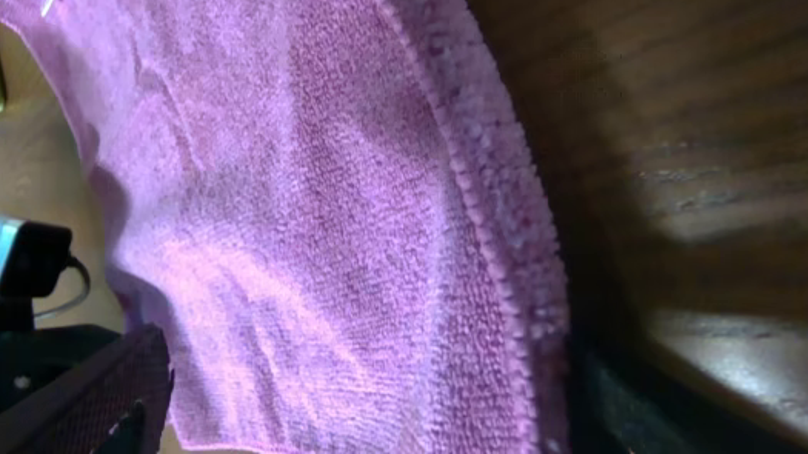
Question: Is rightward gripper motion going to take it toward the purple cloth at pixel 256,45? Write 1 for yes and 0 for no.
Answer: 0

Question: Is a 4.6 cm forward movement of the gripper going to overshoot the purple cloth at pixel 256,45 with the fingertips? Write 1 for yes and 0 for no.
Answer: 0

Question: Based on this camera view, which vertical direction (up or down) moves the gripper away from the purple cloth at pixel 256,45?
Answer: Down.

